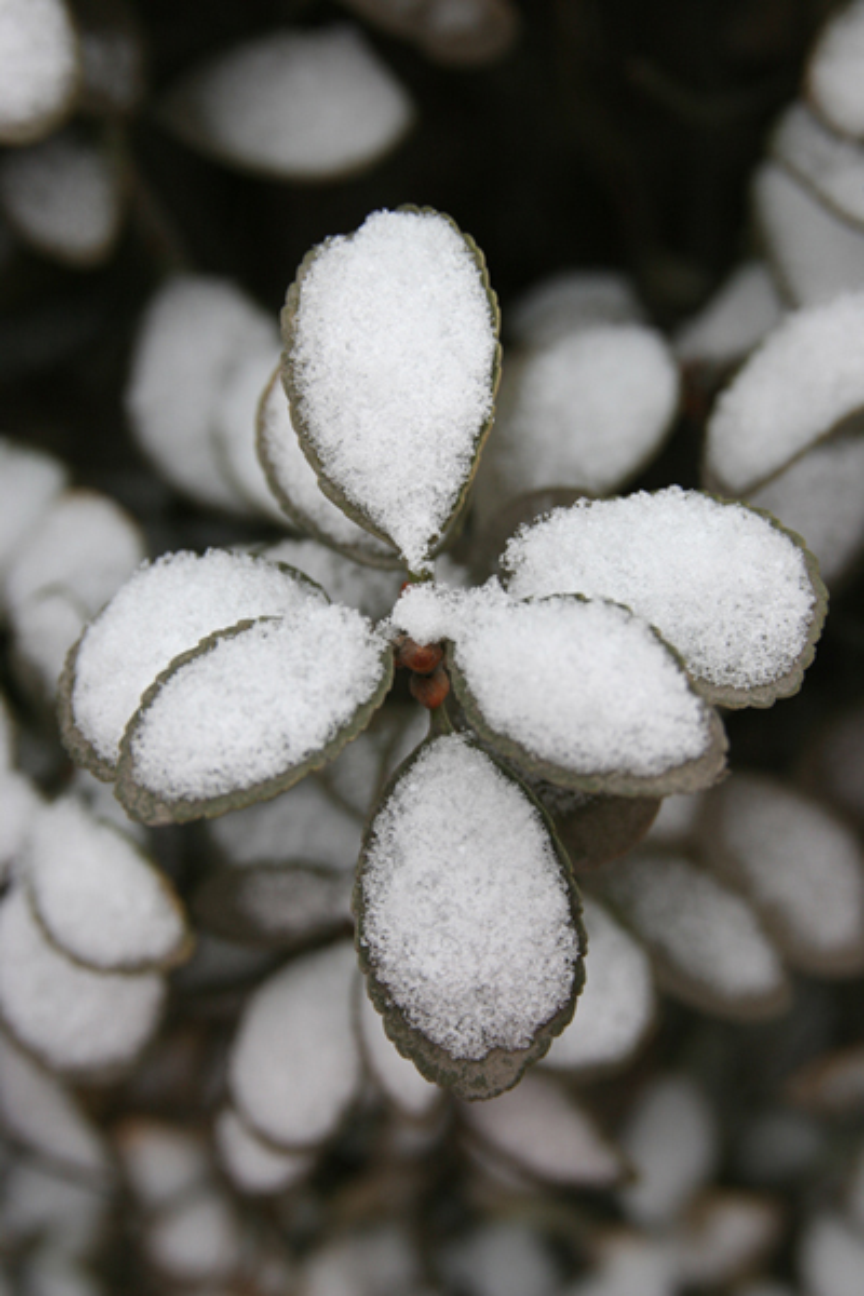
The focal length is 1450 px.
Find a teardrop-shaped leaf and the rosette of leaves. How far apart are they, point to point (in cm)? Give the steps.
Teardrop-shaped leaf: pixel (467, 921), depth ~ 13.4 cm
Rosette of leaves: pixel (502, 655), depth ~ 13.1 cm
Difference in the image plane ~ 2.5 cm
Depth difference = 13.4 - 13.1 = 0.3 cm
Total distance = sqrt(difference in the image plane**2 + depth difference**2) = sqrt(2.5**2 + 0.3**2) = 2.5 cm
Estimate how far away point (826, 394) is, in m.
0.17
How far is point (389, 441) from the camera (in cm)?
13.6
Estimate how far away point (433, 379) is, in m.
0.14
